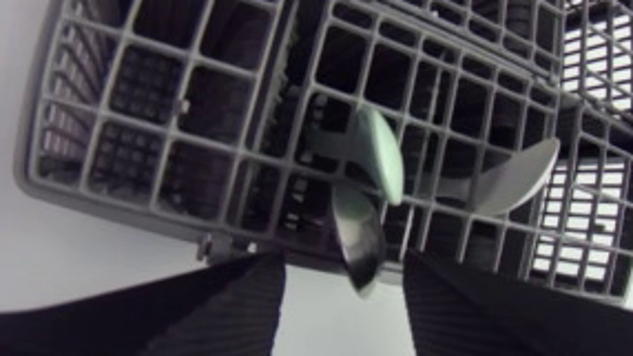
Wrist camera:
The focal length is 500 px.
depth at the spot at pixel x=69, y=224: 215 millimetres
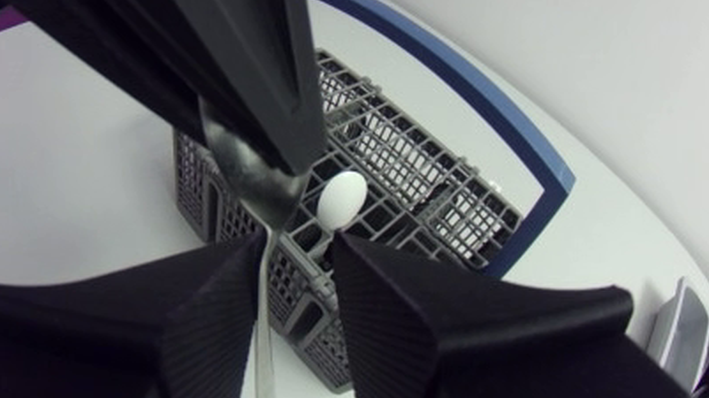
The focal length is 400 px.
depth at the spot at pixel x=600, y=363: 43 millimetres
